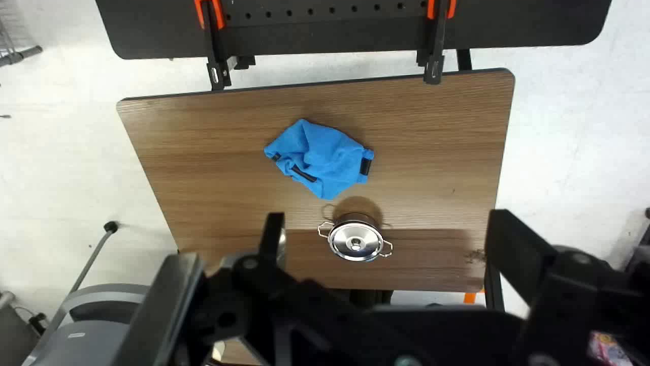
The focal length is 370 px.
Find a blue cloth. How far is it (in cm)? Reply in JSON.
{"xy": [315, 150], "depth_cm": 56.3}
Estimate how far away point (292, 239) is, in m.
0.759
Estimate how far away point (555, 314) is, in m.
0.084
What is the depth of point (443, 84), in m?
0.534
